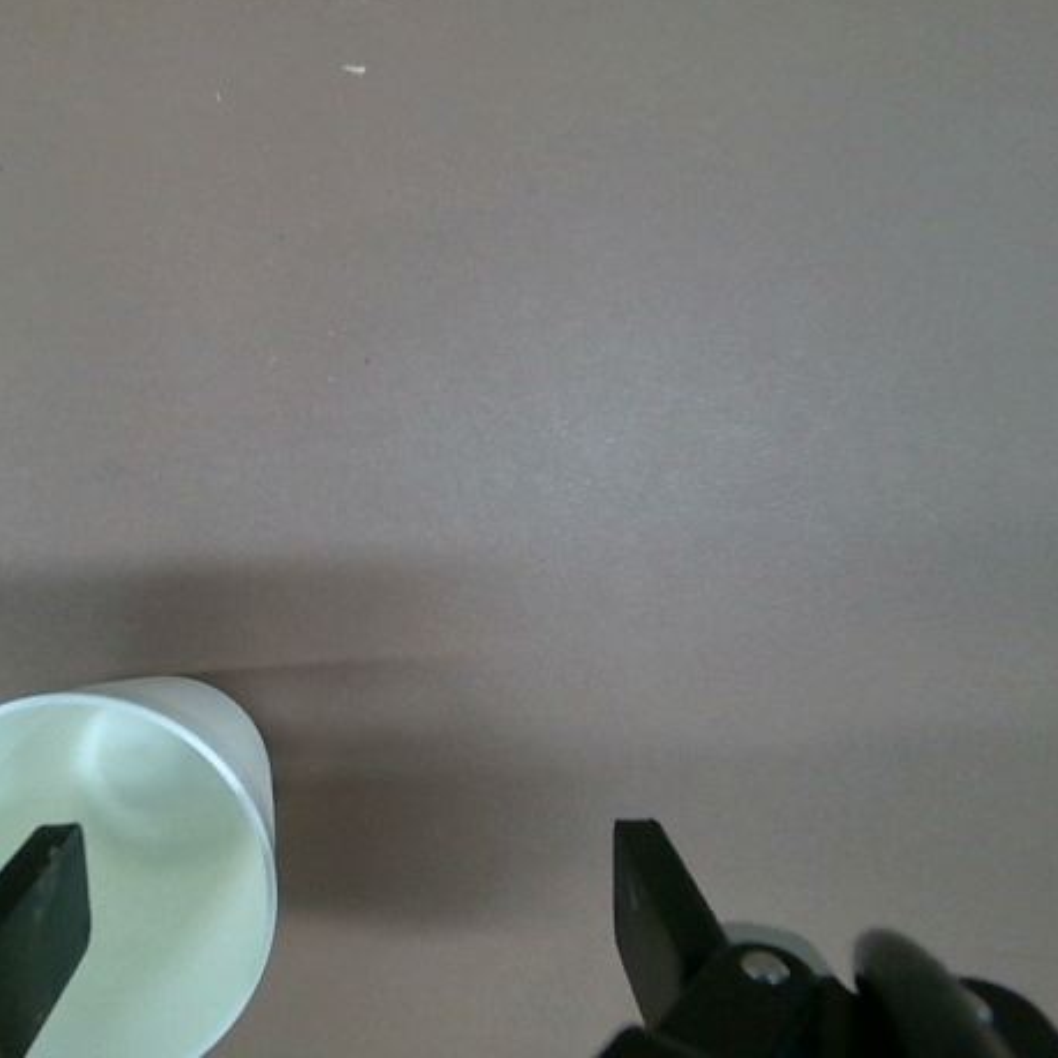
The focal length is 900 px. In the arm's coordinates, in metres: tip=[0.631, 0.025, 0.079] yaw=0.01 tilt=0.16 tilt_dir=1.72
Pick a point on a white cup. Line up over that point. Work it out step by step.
White cup: at (153, 763)
Going straight down, the gripper lands at: (372, 736)
Offset right in the image ≈ -0.060 m
Offset up in the image ≈ -0.006 m
Image right, in the arm's axes = (cos(yaw), sin(yaw)) = (cos(0.01), sin(0.01)) = (1.000, 0.010)
Image up, in the arm's axes = (-sin(yaw), cos(yaw)) = (-0.010, 1.000)
Move = offset right × image right + offset up × image up = -0.060 × (1.000, 0.010) + (-0.006) × (-0.010, 1.000) = (-0.060, -0.007) m
Target = tip + move = (0.631, 0.025) + (-0.060, -0.007) = (0.571, 0.018) m
Distance to move = √((-0.060)² + (-0.007)²) = 0.060 m
Lined up already (within 0.02 m)? 0.060 ≥ 0.02, so no
